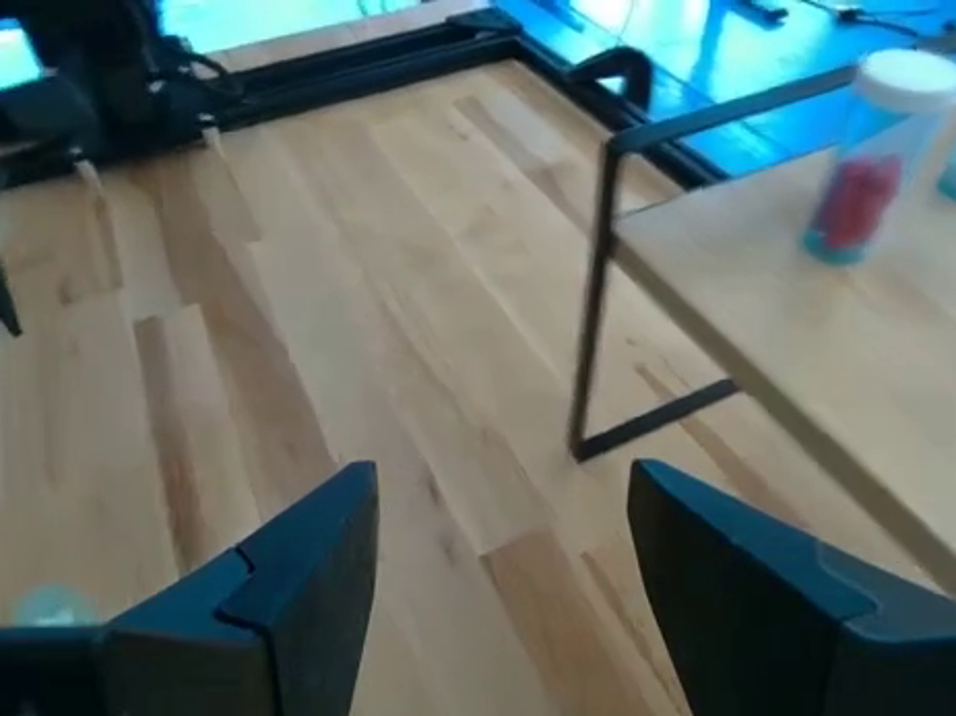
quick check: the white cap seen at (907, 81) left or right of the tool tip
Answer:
I'd say right.
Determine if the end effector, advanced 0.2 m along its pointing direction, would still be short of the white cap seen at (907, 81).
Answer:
no
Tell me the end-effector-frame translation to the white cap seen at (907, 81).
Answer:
The gripper should go 0.117 m right, 0.067 m up and 0.107 m forward.
